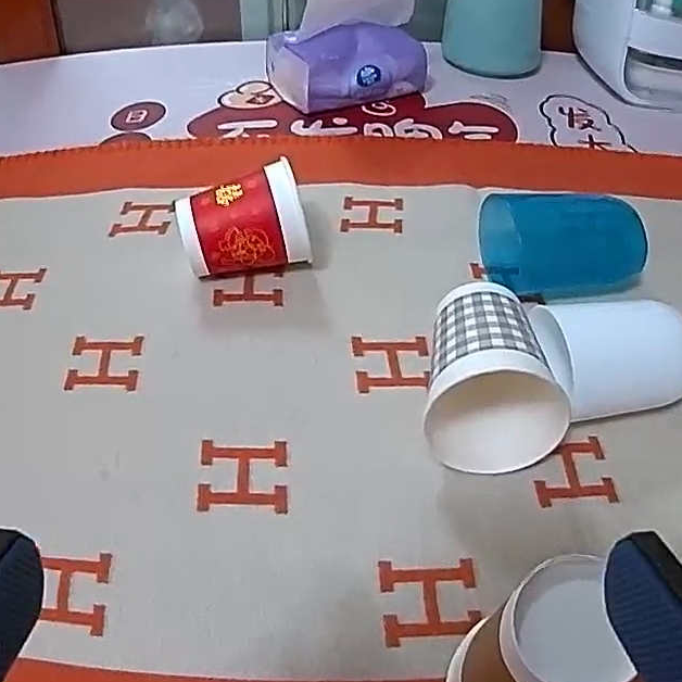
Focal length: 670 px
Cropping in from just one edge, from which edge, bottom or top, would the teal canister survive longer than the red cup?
bottom

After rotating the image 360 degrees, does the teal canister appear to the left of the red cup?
no

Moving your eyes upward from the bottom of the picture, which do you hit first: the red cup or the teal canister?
the red cup

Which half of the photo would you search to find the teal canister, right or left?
right

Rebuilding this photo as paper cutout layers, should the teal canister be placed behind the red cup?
yes

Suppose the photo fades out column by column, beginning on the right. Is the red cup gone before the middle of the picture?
no

